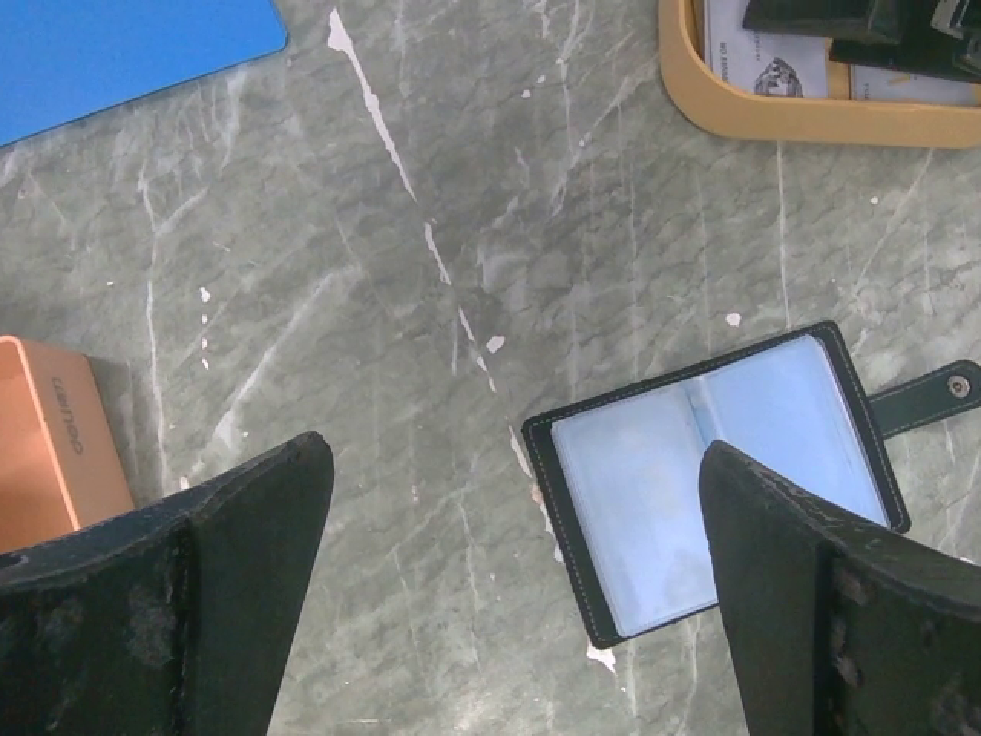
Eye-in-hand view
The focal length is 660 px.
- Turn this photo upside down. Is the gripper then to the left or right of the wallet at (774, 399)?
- Right
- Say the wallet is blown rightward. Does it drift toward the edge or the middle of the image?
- The edge
